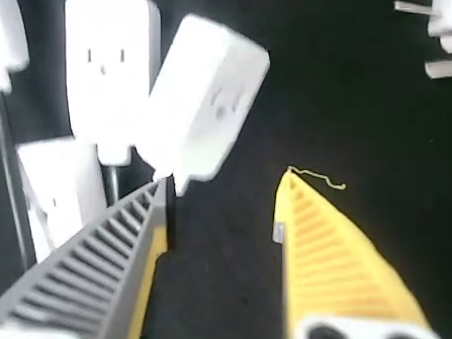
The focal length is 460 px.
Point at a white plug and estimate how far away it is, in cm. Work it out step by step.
Position in the image: (111, 28)
Endpoints: (67, 79), (154, 79)
Apparent size = 154 - 67 = 87 px
Actual size ≈ 3.0 cm
Distance = focal length × actual size / apparent size = 460 × 3.0 / 87 = 15.9 cm
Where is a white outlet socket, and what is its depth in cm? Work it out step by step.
Position in the image: (62, 173)
Endpoints: (28, 203), (103, 189)
Apparent size = √((103 - 28)² + (203 - 189)²) = 76 px
Actual size ≈ 2.5 cm
Distance = focal length × actual size / apparent size = 460 × 2.5 / 76 = 15.1 cm
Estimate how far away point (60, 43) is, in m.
0.176
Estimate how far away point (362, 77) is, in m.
0.162
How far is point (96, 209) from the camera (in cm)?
16.3
